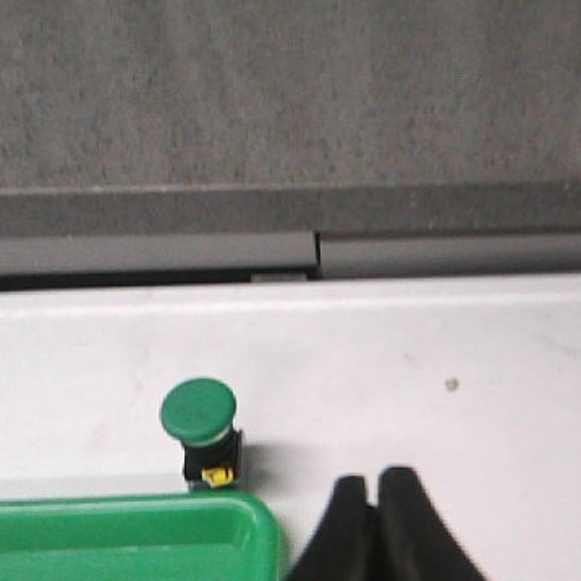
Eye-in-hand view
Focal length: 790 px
The green button at <199, 407> has a width of 36 mm.
The distance from the camera to the green button at <199, 407> is 407 mm.
